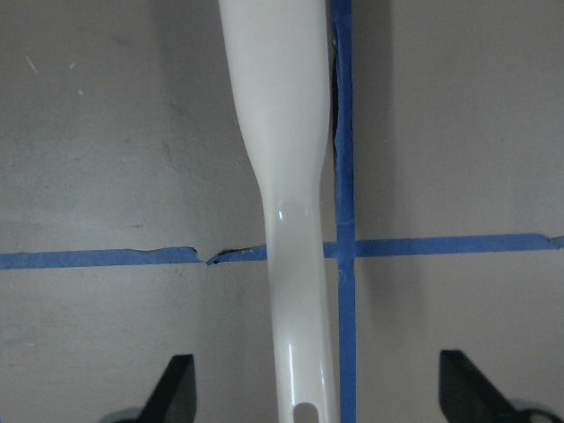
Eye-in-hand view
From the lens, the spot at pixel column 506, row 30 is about twenty centimetres away.
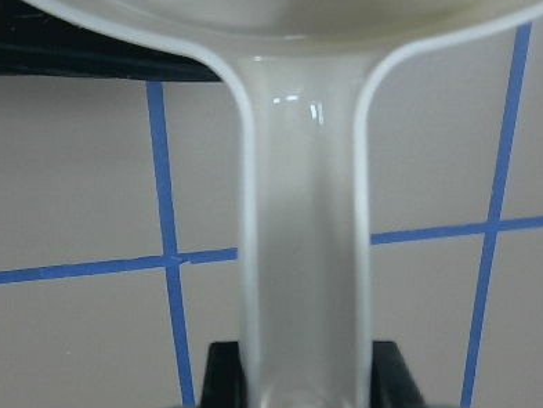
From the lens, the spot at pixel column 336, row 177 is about fifteen centimetres away.
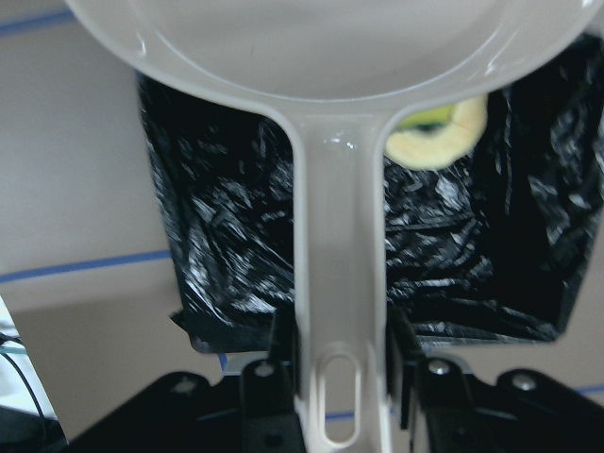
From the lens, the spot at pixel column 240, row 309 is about thirty-nine centimetres away.
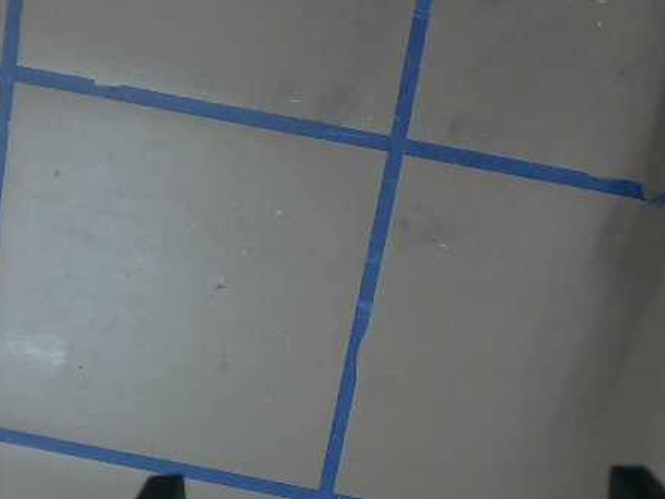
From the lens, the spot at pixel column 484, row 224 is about forty-three centimetres away.
